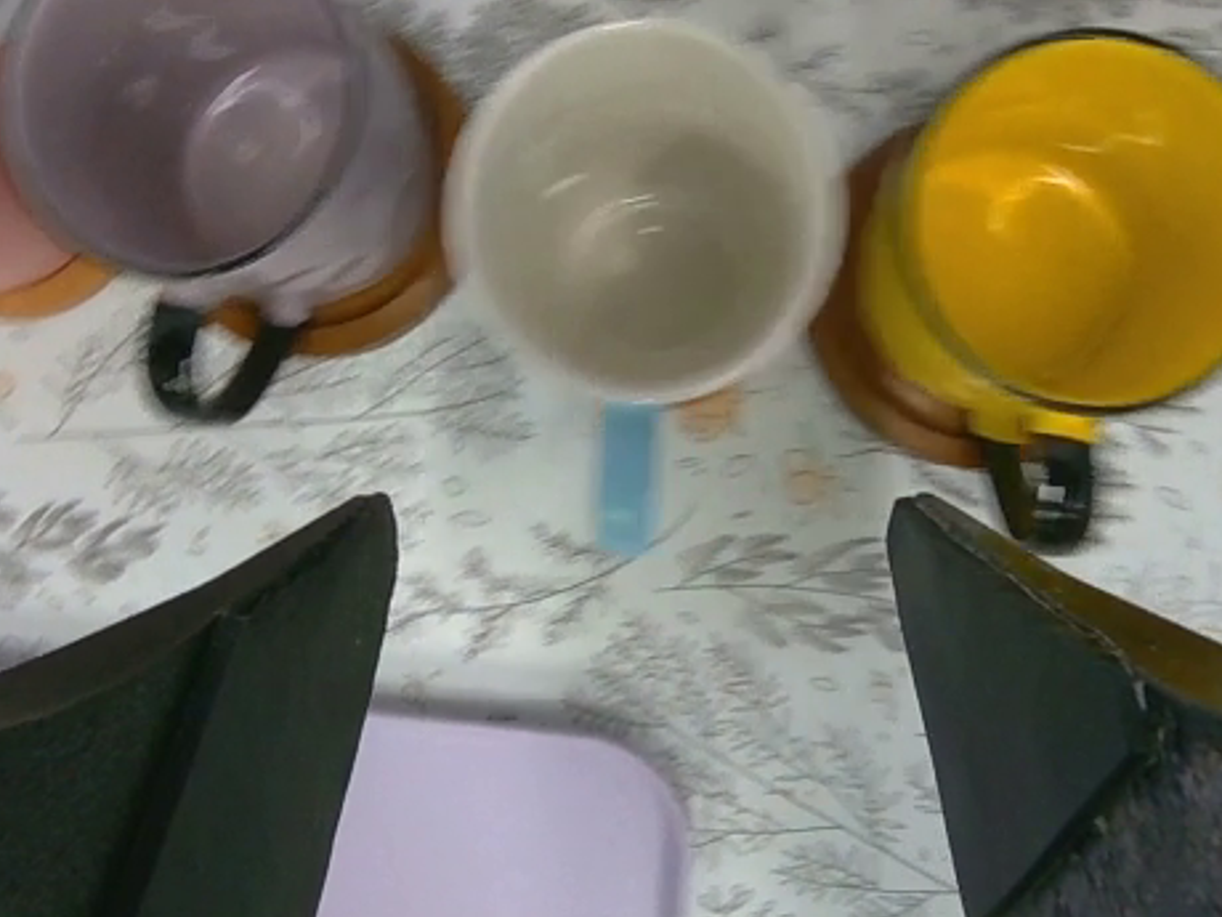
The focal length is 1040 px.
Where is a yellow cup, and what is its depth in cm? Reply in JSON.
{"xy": [1077, 235], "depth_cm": 31.0}
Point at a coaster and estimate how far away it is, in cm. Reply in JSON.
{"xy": [391, 306], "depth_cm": 32.4}
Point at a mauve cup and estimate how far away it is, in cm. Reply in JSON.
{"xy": [208, 120], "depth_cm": 31.8}
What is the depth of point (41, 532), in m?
0.337
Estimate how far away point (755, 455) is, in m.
0.327
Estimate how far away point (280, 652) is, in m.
0.104
